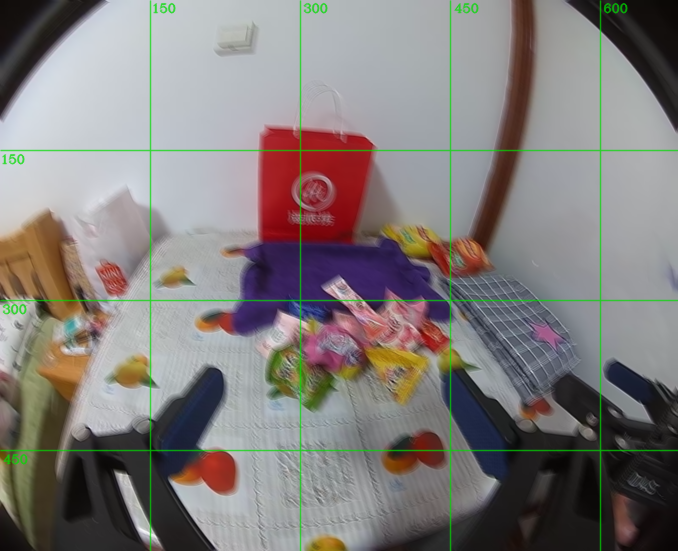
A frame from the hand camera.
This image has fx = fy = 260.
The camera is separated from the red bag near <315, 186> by 507 mm.
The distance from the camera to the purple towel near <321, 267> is 553 mm.
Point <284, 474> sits 226 mm from the camera.
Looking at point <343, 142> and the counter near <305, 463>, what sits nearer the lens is the counter near <305, 463>.
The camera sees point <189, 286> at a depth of 451 mm.
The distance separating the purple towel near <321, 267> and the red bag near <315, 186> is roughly 174 mm.
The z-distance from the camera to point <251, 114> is 481 mm.
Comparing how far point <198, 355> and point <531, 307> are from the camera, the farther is point <531, 307>.
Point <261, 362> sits 347 mm from the camera.
